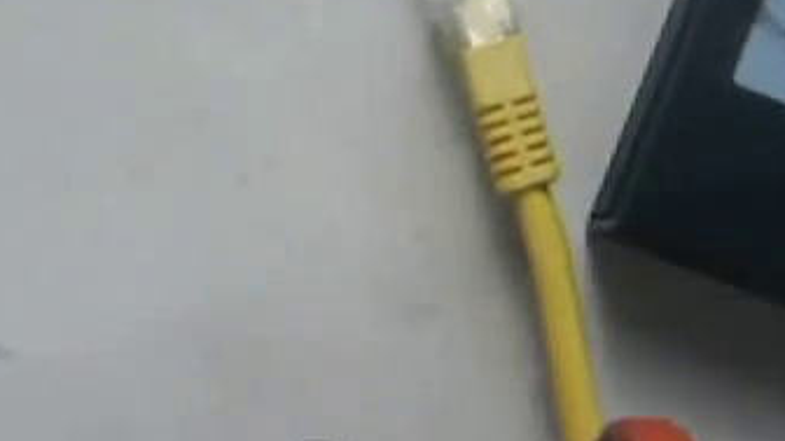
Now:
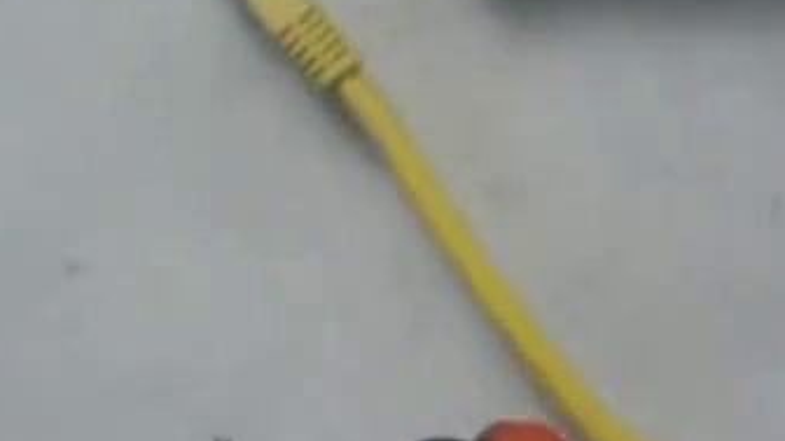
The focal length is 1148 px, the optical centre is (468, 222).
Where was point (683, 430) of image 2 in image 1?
out of view
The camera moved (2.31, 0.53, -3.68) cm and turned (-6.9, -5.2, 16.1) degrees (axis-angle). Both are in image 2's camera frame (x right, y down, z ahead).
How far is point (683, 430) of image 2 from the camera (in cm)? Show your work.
Same point in image 1: out of view, so can't triangulate
Estimated depth: about 19.9 cm
